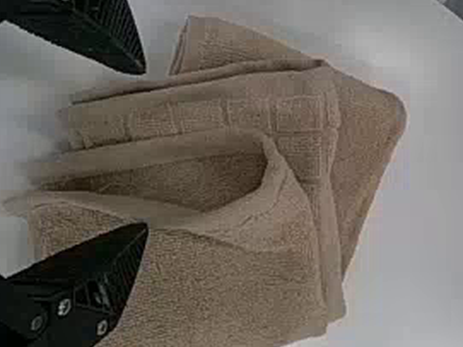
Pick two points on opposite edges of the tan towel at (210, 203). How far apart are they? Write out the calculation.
True size ≈ 22.6 cm
Opposite edges: (59, 153), (355, 251)
Apparent size = √((355 − 59)² + (251 − 153)²) = 312 px
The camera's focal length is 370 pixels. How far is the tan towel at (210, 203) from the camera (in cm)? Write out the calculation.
Distance from the camera = focal length × true size ÷ apparent size = 370 × 22.6 ÷ 312 = 26.8 cm
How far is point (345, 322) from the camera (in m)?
0.343
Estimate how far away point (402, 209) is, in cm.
34.9
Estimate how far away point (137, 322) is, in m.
0.228
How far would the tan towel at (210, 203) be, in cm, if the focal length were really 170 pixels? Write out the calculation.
Distance from the camera = focal length × true size ÷ apparent size = 170 × 22.6 ÷ 312 = 12.3 cm
